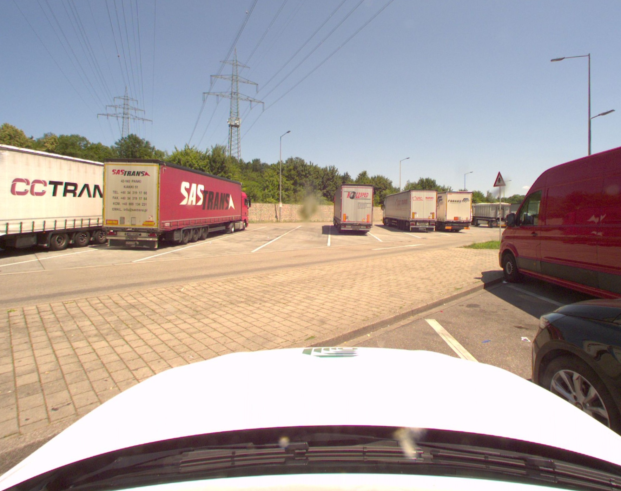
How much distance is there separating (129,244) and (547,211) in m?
15.8

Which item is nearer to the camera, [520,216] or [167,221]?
[520,216]

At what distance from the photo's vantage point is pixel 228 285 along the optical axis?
286 inches

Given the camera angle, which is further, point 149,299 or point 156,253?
point 156,253

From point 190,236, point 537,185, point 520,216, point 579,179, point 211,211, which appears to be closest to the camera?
point 579,179

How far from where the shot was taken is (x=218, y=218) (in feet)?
75.9

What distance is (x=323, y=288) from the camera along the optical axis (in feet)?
22.5

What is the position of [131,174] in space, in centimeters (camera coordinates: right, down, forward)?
(-788, -313, 1522)

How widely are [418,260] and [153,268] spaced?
27.3ft

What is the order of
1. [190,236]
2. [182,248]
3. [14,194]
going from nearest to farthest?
[14,194] → [182,248] → [190,236]

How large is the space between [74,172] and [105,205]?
6.86 feet

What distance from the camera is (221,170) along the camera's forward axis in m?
45.7

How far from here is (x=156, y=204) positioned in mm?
14920

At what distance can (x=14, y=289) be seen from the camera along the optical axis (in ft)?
25.4

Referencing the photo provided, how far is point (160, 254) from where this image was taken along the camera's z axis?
14.8 m

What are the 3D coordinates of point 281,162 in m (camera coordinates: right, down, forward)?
(-4.76, -13.73, 56.14)

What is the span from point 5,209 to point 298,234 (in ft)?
58.7

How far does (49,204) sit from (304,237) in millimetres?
13988

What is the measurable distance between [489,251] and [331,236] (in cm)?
1293

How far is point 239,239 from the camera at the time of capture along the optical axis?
22383 mm

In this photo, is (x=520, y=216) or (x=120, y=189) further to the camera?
(x=120, y=189)

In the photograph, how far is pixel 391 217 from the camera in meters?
41.2

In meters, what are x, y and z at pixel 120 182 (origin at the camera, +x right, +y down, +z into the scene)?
(-8.39, -2.77, 15.30)
